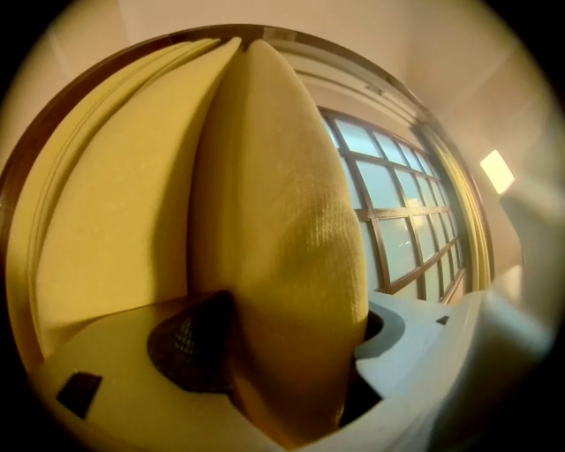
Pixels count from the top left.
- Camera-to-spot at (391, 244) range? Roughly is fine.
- 0.39 m.
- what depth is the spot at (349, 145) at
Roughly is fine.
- 0.49 m.
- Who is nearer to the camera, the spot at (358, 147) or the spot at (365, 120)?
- The spot at (358, 147).
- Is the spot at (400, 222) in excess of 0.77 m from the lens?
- No.
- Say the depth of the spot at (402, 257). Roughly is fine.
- 0.39 m.
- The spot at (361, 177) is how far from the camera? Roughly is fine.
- 0.44 m.
